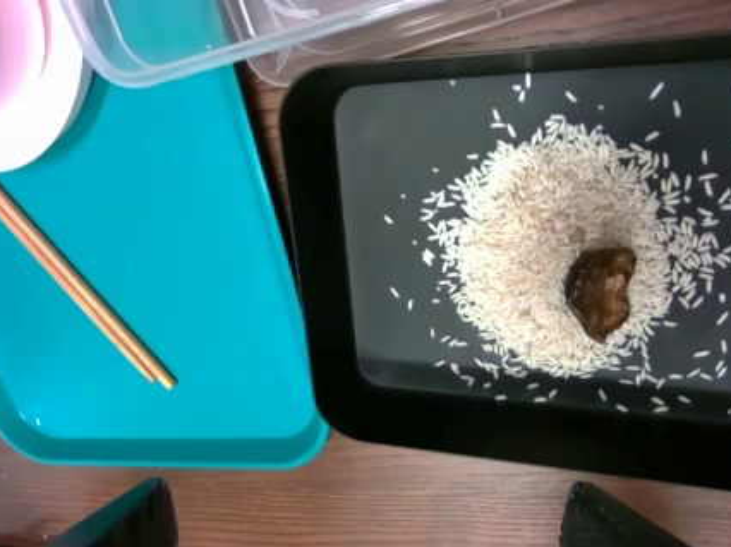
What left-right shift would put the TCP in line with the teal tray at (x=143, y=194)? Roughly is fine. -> Left by 13cm.
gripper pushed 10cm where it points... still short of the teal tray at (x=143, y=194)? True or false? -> True.
